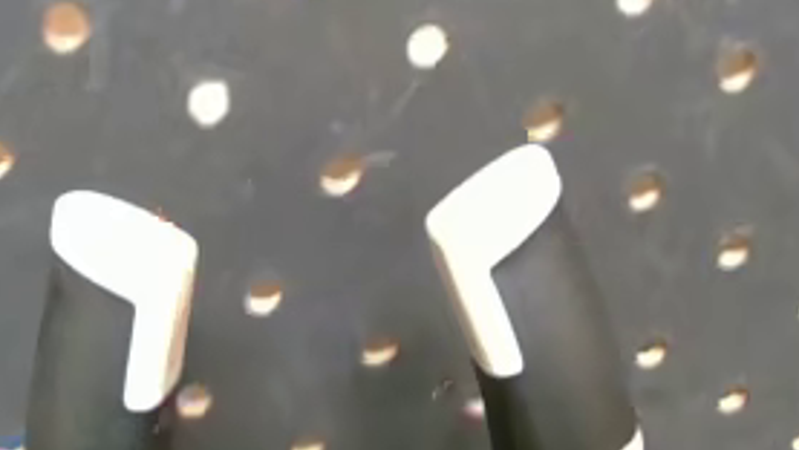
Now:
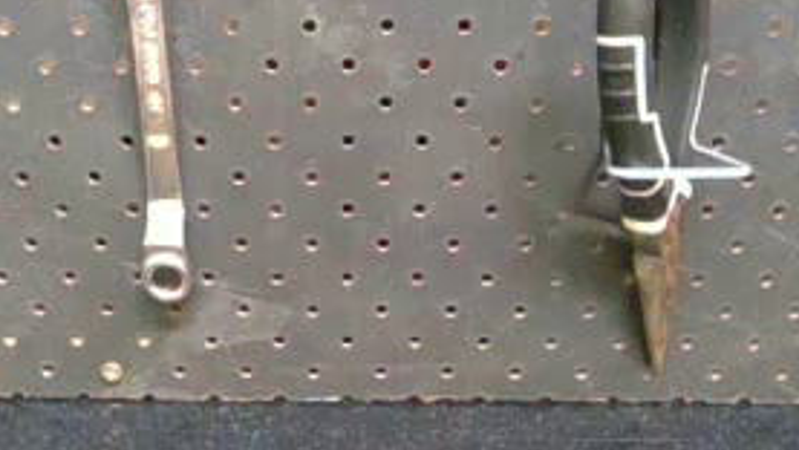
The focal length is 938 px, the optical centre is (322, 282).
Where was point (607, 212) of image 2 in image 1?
out of view
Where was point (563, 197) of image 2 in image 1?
out of view
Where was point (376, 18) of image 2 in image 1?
out of view
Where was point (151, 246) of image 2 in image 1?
out of view
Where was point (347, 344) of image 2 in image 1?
out of view
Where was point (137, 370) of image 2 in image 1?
out of view
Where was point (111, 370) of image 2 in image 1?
out of view
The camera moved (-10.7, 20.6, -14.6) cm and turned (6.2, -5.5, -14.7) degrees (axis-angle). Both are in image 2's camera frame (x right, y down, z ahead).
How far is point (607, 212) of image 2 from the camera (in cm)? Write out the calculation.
Match in image 1: out of view, so can't triangulate
Depth ≈ 33.7 cm
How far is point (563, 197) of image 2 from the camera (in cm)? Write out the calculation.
Match in image 1: out of view, so can't triangulate
Depth ≈ 33.5 cm
